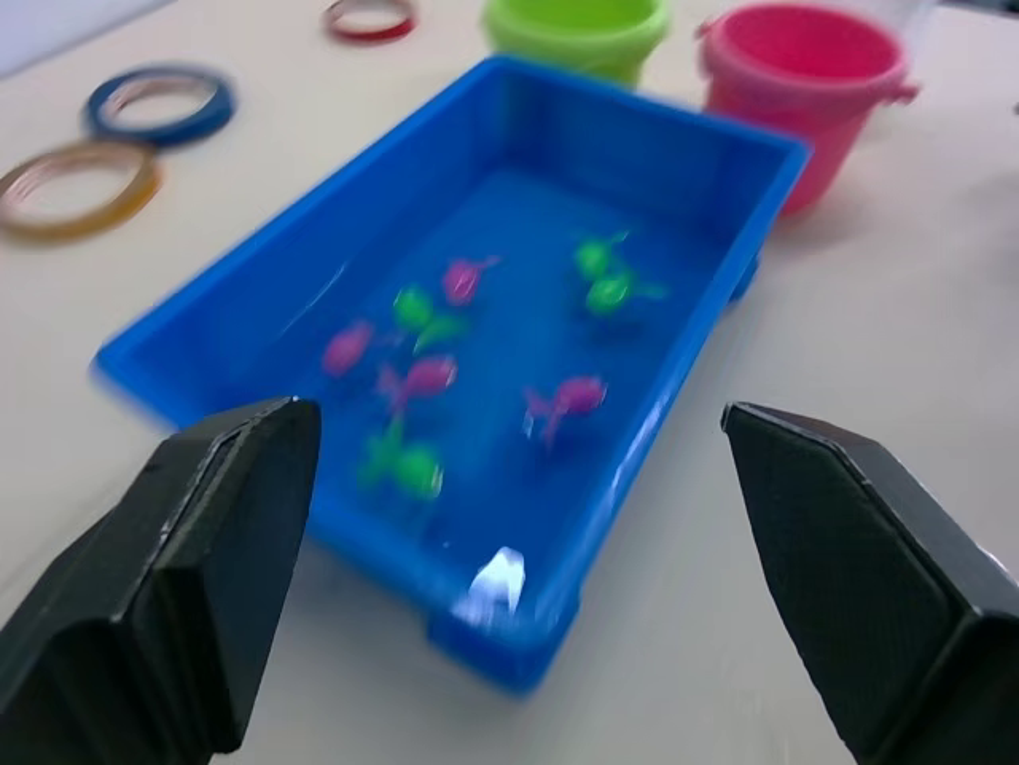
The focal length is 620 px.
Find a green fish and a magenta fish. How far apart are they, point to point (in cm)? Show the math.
Green fish: at (411, 466), depth ~ 26.5 cm
Magenta fish: at (581, 394), depth ~ 28.3 cm
Difference in the image plane ~ 8.1 cm
Depth difference = 28.3 - 26.5 = 1.8 cm
Total distance = sqrt(difference in the image plane**2 + depth difference**2) = sqrt(8.1**2 + 1.8**2) = 8.3 cm
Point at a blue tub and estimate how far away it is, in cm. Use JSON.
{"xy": [526, 163], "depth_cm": 38.8}
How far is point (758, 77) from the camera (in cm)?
34.7
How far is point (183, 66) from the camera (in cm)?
52.8
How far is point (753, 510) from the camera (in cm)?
9.3
